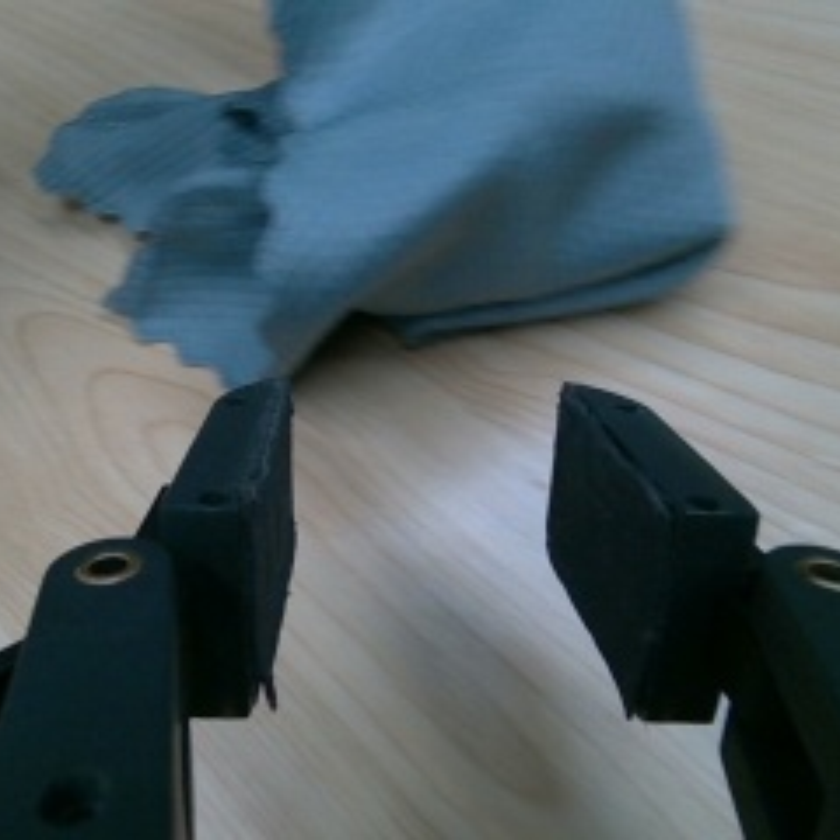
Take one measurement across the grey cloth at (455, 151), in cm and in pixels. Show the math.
Actual span ≈ 13.6 cm
Endpoints: (124, 220), (700, 101)
Apparent span = √((700 - 124)² + (220 - 101)²) = 588 px
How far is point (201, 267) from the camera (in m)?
0.18
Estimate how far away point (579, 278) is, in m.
0.16
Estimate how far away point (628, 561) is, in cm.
7.5
